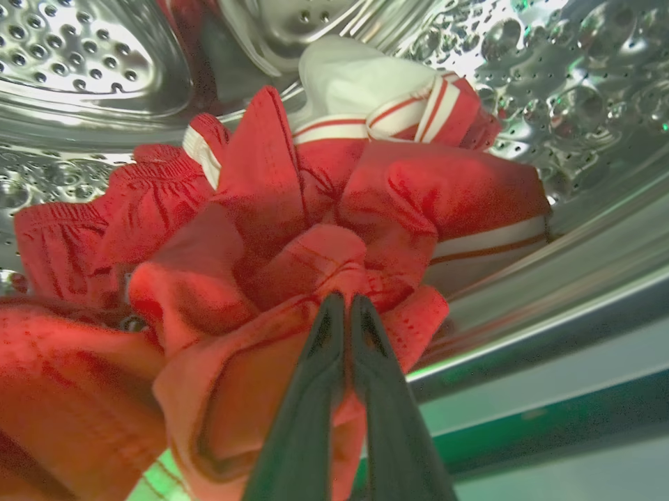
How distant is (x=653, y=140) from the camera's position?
18.6cm

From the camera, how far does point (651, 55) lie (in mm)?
172

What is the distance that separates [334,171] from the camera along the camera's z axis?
0.15 meters

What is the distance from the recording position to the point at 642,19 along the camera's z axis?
6.66 inches

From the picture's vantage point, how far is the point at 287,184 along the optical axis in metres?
0.15

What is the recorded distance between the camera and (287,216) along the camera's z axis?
0.15m

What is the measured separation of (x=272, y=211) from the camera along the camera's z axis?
150 millimetres

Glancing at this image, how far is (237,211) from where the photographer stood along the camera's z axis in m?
0.15
